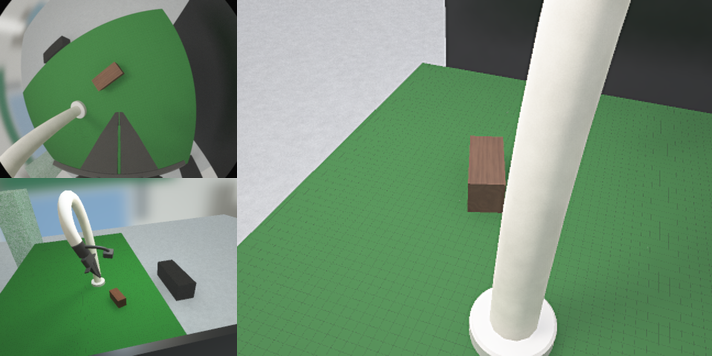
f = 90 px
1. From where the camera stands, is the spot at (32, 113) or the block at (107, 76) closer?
The block at (107, 76).
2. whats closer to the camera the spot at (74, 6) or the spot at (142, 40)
The spot at (142, 40).
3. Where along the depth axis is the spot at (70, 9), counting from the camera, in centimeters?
~126.5 cm.
